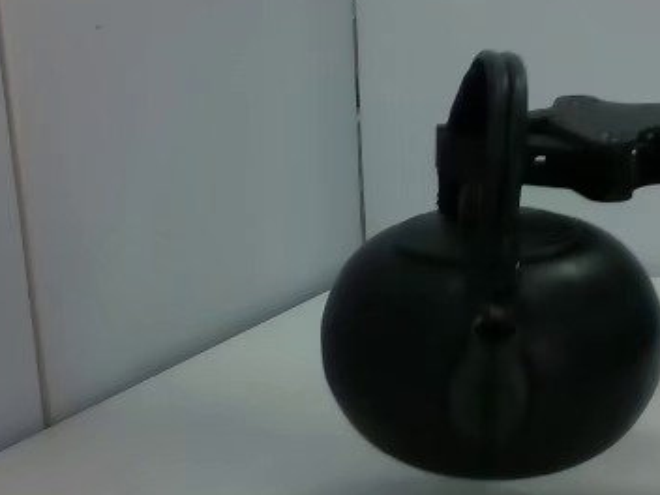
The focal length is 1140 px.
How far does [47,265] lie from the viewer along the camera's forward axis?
24.16 inches

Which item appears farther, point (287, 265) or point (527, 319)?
point (287, 265)

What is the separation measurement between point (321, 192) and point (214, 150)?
0.162 metres

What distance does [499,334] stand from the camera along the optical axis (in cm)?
37.1

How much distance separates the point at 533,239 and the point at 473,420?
6.6 cm

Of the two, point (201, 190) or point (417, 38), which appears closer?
point (201, 190)

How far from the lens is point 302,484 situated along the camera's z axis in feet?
1.706

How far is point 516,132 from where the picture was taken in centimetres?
36.3

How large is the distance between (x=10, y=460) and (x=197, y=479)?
10.7 centimetres

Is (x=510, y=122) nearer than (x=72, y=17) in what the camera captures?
Yes

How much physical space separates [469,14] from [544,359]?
1.866ft

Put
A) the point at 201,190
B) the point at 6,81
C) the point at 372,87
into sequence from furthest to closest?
the point at 372,87 → the point at 201,190 → the point at 6,81

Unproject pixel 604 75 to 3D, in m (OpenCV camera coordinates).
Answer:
(0.203, -0.126, 0.864)

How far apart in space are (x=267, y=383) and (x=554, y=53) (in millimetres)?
367

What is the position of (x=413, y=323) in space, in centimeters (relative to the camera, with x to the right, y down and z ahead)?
(2.8, 2.5, 38.2)

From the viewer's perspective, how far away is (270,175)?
0.825m

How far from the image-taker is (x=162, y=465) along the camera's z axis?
0.553 meters

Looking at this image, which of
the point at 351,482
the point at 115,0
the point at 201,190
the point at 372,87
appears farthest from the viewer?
the point at 372,87

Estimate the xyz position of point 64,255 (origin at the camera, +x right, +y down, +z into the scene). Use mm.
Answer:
(-146, 5, 626)

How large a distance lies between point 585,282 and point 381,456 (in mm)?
196

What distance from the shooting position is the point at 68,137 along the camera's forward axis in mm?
624

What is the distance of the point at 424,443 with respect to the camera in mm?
389

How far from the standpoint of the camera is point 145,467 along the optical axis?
55.1 cm
